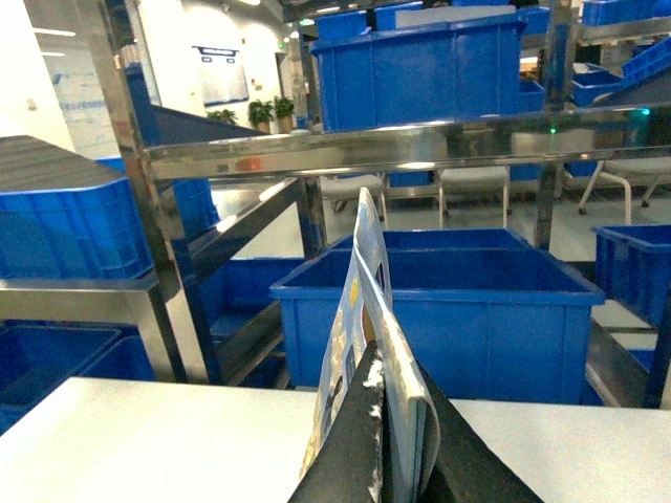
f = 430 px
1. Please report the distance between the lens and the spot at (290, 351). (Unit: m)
0.684 meters
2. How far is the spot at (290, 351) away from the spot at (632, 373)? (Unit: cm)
50.7 centimeters
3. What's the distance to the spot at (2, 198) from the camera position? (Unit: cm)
67.2 centimeters
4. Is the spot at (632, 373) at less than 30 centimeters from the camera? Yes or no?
no
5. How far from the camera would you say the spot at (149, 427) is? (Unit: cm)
57.1 centimeters
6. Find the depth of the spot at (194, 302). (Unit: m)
0.625 meters
